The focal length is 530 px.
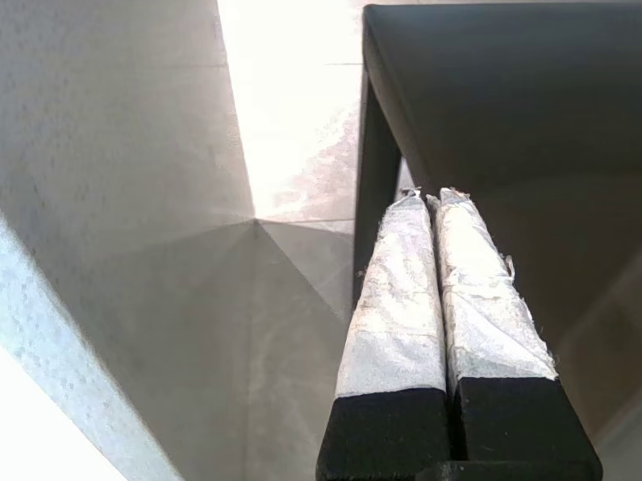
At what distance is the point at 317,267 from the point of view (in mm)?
1002

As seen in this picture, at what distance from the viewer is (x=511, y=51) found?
1.302ft

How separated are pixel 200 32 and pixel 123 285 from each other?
37.3cm

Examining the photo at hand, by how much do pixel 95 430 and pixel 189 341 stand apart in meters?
0.133

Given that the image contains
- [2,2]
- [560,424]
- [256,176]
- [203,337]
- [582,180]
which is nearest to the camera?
[560,424]

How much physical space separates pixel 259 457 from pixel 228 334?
0.209 m

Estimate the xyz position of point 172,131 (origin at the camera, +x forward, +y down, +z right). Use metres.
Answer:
(0.449, -0.090, -0.121)

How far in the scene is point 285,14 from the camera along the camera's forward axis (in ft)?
5.481

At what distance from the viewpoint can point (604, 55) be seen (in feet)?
1.278

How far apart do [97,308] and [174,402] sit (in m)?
0.165

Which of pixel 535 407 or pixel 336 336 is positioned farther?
pixel 336 336

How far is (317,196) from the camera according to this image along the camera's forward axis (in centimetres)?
113.0

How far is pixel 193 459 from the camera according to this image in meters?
0.476

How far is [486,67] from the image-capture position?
0.384m

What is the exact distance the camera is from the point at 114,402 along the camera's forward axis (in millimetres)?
324

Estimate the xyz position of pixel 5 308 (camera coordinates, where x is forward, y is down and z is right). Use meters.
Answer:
(0.247, 0.030, -0.138)

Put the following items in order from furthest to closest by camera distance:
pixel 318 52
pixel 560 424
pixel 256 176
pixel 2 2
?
pixel 318 52
pixel 256 176
pixel 2 2
pixel 560 424

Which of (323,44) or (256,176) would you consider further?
(323,44)

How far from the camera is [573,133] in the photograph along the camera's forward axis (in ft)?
1.062

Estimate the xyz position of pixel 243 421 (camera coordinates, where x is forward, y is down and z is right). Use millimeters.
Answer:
(765, 261, -109)

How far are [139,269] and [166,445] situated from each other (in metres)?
0.140

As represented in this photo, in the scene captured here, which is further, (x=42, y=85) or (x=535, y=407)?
(x=42, y=85)

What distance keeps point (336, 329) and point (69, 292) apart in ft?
2.245
